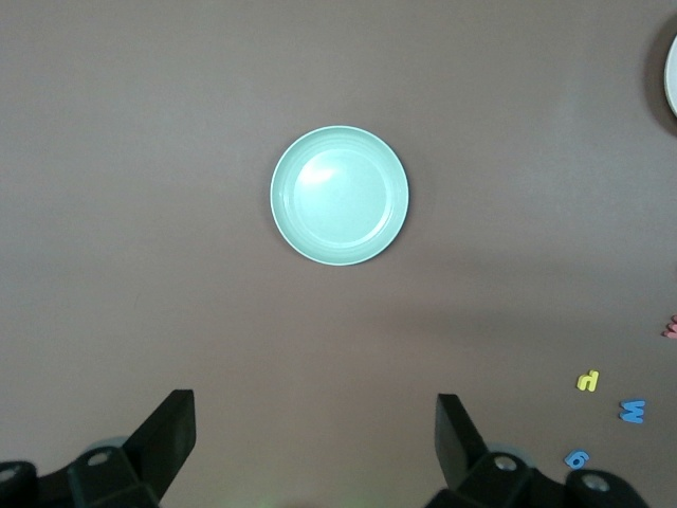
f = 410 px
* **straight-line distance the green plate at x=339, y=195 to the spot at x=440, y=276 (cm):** 19.8
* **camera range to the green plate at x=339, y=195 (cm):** 60.9
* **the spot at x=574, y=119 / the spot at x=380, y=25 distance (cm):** 30.8
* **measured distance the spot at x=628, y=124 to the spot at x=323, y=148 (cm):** 43.9
